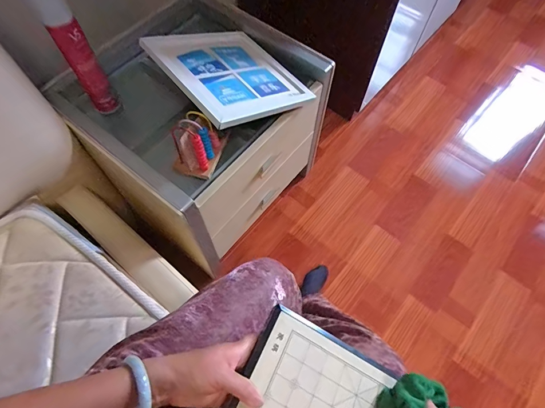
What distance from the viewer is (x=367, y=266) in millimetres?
1096

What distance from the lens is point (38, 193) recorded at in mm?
712

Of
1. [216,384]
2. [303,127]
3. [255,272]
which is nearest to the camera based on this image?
[216,384]

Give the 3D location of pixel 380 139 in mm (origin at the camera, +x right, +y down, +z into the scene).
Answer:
(422, -254, 1330)

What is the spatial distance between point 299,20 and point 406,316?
3.201ft

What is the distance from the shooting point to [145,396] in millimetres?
382

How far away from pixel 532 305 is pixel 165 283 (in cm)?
108.1

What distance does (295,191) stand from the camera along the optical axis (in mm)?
1193

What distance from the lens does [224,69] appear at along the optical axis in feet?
2.445

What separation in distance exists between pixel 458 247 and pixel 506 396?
1.422ft

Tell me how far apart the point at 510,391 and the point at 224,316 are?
0.943 metres

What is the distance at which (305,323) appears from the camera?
46.9 cm

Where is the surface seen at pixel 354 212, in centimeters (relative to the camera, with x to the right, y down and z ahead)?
(28.2, 3.1, 117.5)

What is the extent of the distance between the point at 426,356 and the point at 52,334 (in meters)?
0.936

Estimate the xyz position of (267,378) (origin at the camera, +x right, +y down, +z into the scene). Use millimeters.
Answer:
(-7, 213, 415)

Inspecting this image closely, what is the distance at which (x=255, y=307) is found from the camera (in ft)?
1.705

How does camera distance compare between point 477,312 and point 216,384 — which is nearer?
point 216,384

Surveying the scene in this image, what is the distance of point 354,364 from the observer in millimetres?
454

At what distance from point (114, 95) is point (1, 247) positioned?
1.200ft

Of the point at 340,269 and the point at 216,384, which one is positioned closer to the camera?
the point at 216,384

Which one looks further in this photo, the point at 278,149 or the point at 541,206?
the point at 541,206

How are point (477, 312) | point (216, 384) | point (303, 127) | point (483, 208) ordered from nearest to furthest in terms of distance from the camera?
point (216, 384) < point (303, 127) < point (477, 312) < point (483, 208)

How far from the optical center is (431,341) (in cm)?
100.1
